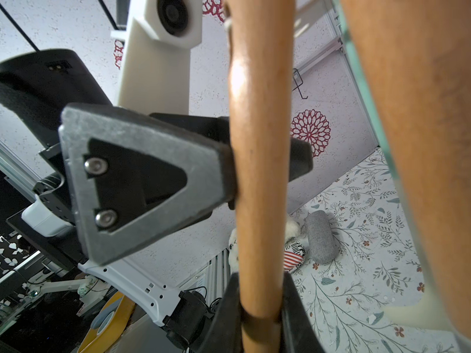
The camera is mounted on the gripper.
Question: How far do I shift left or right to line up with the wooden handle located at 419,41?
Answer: right: 3.6 cm

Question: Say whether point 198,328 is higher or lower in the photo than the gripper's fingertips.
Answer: lower

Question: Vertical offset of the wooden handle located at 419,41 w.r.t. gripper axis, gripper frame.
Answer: up: 9.3 cm

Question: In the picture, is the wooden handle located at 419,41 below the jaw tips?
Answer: no

